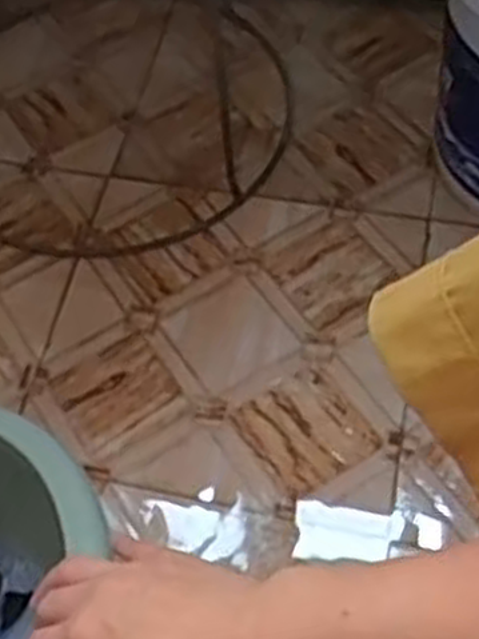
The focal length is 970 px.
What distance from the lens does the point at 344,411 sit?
781mm

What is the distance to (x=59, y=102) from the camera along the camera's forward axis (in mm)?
956

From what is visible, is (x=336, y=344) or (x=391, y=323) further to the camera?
(x=336, y=344)

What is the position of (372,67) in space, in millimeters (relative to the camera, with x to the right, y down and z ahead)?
(131, -250, 968)

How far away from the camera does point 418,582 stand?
376mm

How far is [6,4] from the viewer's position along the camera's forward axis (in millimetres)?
1011

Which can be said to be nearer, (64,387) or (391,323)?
(391,323)

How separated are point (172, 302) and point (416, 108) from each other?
12.31 inches

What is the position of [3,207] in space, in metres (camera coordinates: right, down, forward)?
(-0.219, -0.104, 0.887)

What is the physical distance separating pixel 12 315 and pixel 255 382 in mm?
218

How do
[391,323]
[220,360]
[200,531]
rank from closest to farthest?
1. [391,323]
2. [200,531]
3. [220,360]

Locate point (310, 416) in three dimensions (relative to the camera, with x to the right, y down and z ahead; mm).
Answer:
(54, 76, 775)

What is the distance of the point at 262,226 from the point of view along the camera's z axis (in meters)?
0.87

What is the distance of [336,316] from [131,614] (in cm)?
43.6

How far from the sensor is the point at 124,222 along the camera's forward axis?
878mm

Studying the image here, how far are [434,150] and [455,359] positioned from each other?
0.51 metres

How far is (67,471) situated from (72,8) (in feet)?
2.10

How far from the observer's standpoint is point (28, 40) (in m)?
1.01

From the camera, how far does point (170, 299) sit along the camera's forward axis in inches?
32.66

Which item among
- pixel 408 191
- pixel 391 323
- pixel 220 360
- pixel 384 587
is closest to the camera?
pixel 384 587

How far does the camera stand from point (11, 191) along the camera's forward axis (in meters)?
0.90

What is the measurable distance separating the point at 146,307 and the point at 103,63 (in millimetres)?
301

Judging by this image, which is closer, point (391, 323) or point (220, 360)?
point (391, 323)
